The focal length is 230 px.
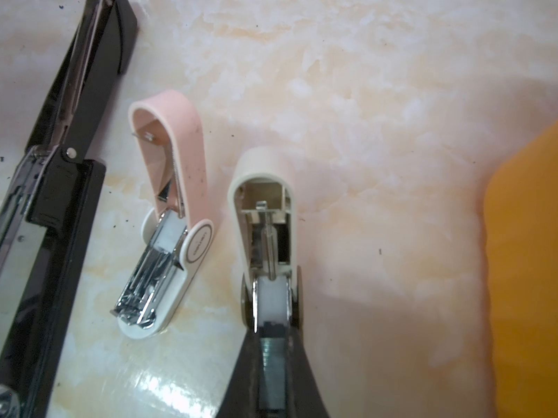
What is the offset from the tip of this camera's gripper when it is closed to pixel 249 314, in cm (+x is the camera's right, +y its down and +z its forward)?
(-0.8, -0.6, 1.1)

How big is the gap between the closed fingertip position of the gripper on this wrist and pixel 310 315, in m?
0.034

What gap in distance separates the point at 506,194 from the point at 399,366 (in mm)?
90

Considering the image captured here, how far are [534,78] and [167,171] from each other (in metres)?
0.233

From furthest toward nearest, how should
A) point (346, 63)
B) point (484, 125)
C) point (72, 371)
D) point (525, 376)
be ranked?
point (346, 63) > point (484, 125) > point (72, 371) > point (525, 376)

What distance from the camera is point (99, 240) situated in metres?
0.139

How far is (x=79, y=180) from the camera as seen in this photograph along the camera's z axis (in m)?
0.140

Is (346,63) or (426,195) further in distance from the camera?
(346,63)

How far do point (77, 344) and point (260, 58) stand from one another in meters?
0.208

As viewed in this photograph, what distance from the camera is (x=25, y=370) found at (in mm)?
111

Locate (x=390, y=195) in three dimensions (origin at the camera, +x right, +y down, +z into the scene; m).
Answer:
(0.065, -0.007, 0.139)

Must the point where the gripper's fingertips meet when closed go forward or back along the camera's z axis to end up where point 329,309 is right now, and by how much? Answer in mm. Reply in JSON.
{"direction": "forward", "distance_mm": 27}

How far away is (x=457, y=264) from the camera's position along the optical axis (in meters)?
0.126

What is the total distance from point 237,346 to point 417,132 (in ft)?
0.519

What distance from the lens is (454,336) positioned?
0.115 meters

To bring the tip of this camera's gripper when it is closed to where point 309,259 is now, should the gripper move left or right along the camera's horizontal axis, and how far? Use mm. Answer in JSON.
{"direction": "right", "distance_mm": 22}

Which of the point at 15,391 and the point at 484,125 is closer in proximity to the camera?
the point at 15,391

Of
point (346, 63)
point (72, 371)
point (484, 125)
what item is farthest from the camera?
point (346, 63)

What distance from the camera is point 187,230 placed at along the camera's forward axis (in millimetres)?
114

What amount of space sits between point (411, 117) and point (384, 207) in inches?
2.48

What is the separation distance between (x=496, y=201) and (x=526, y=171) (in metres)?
0.020

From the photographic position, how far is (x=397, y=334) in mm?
117

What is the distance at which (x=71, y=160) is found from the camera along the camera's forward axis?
0.441 ft

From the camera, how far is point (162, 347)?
0.391ft

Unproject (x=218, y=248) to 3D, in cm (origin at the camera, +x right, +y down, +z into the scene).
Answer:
(-3.5, 2.1, 13.4)

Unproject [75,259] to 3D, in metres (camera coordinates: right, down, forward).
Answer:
(-0.119, 0.028, 0.132)
